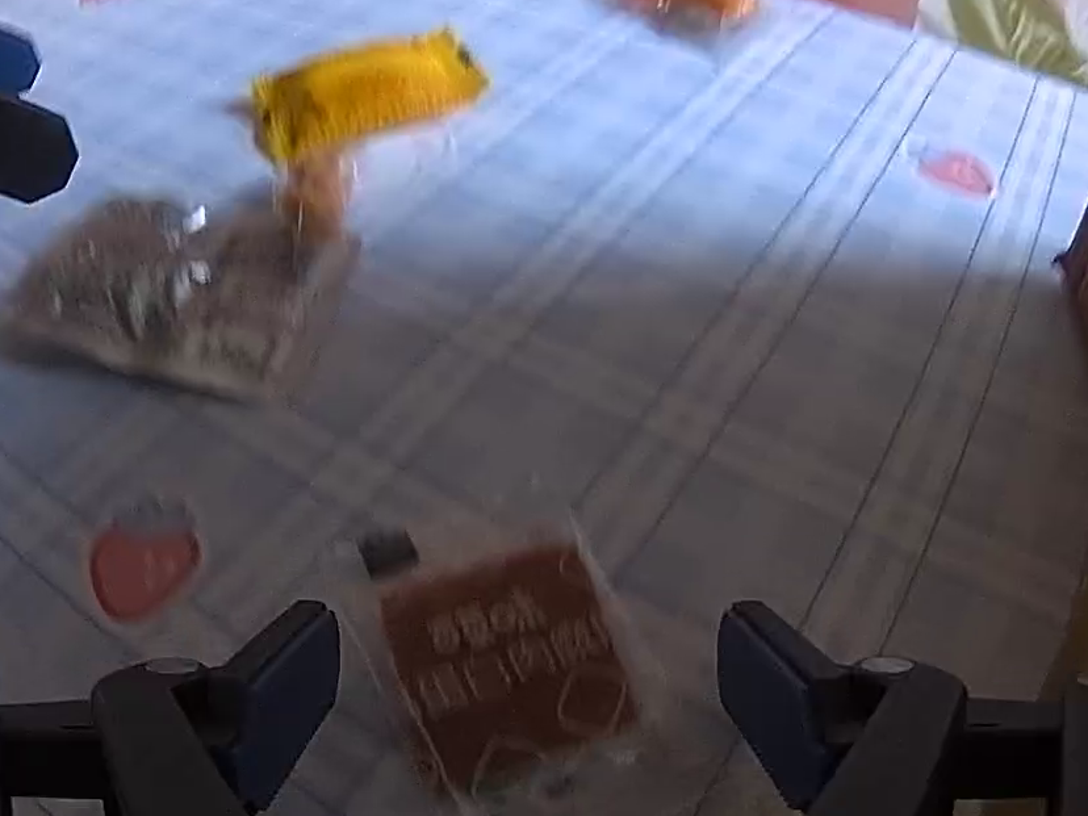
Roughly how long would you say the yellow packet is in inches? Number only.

2.7

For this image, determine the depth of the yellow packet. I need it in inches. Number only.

10.9

